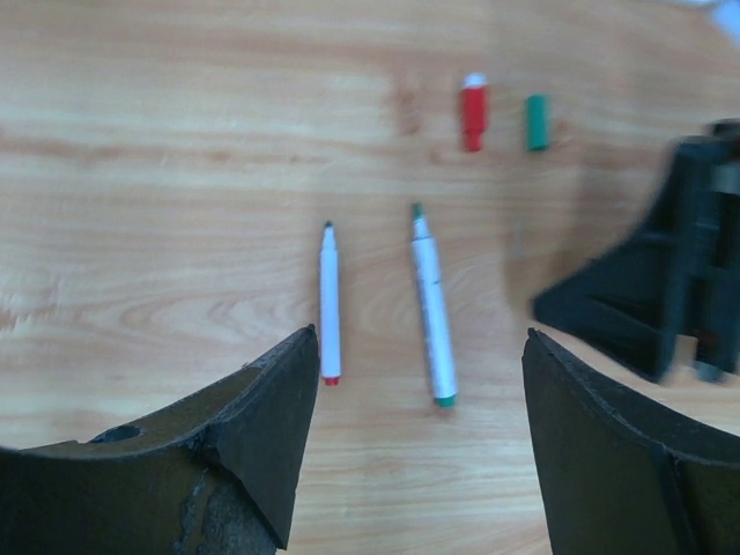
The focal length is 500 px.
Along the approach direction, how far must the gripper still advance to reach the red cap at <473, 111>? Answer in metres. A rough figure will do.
0.16 metres

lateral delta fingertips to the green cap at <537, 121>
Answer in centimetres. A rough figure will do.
right 6 centimetres

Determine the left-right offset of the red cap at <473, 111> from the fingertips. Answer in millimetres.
right 26 millimetres

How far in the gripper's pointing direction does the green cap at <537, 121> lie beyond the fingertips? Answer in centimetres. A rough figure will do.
17 centimetres

